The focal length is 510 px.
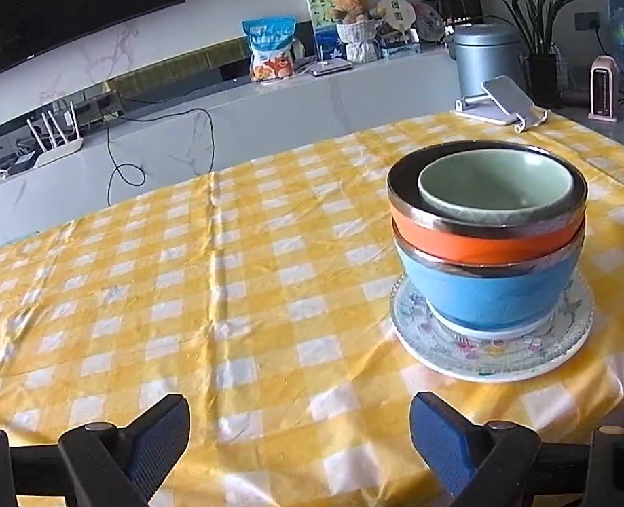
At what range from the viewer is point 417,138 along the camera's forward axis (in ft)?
2.295

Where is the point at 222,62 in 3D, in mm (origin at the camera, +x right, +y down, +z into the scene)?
(-345, -749, 1866)

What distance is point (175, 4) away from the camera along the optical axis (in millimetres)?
1618

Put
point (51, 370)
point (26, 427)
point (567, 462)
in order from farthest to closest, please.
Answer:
1. point (51, 370)
2. point (26, 427)
3. point (567, 462)

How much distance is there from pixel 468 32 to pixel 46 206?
1.618 metres

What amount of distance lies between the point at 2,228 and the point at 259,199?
1.514 meters

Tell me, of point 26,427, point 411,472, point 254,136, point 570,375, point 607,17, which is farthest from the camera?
point 607,17

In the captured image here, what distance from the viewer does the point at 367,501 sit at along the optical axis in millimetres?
253

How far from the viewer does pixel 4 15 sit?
4.816 feet

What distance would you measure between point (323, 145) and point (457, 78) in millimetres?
1286

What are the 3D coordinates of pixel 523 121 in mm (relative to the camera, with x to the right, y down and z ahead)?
(297, -189, 655)

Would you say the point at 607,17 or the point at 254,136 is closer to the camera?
the point at 254,136

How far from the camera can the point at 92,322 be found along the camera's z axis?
1.532 feet

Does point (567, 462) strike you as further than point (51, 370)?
No

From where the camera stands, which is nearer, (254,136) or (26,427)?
(26,427)

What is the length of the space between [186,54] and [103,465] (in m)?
1.969

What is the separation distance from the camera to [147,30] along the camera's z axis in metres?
1.712

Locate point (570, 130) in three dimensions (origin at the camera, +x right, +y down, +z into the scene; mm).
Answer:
(362, -176, 631)

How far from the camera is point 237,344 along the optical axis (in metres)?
0.391

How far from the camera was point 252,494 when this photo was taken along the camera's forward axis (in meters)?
0.264

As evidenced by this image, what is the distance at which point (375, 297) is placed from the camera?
16.01 inches

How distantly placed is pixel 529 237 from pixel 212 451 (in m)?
0.227

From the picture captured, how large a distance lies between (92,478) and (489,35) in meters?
1.753
